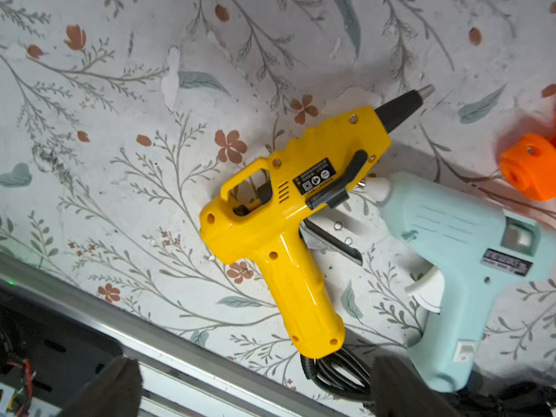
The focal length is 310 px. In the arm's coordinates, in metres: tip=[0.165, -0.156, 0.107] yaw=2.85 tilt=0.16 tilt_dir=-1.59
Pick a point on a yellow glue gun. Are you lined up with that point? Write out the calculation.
Yellow glue gun: pixel (265, 232)
Going straight down, the gripper lands at: (270, 256)
Error right in the image ~ -0.003 m
Error up in the image ~ 0.014 m
Image right, in the arm's axes = (cos(yaw), sin(yaw)) = (cos(2.85), sin(2.85)) = (-0.958, 0.287)
Image up, in the arm's axes = (-sin(yaw), cos(yaw)) = (-0.287, -0.958)
Move = error right * image right + error up * image up = -0.003 * (-0.958, 0.287) + 0.014 * (-0.287, -0.958) = (-0.001, -0.014) m
Goal = tip + move = (0.165, -0.156) + (-0.001, -0.014) = (0.164, -0.170) m
Length of the move = sqrt((-0.001)**2 + (-0.014)**2) = 0.014 m
Lined up (within 0.02 m)? 0.014 < 0.02, so yes
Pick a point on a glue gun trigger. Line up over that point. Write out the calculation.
Glue gun trigger: pixel (320, 240)
Going straight down, the gripper lands at: (270, 256)
Error right in the image ~ 0.030 m
Error up in the image ~ -0.002 m
Image right, in the arm's axes = (cos(yaw), sin(yaw)) = (cos(2.85), sin(2.85)) = (-0.958, 0.287)
Image up, in the arm's axes = (-sin(yaw), cos(yaw)) = (-0.287, -0.958)
Move = error right * image right + error up * image up = 0.030 * (-0.958, 0.287) + (-0.002) * (-0.287, -0.958) = (-0.028, 0.011) m
Goal = tip + move = (0.165, -0.156) + (-0.028, 0.011) = (0.137, -0.145) m
Length of the move = sqrt((-0.028)**2 + 0.011**2) = 0.030 m
Lined up before the move (within 0.02 m)? 0.030 >= 0.02, so no
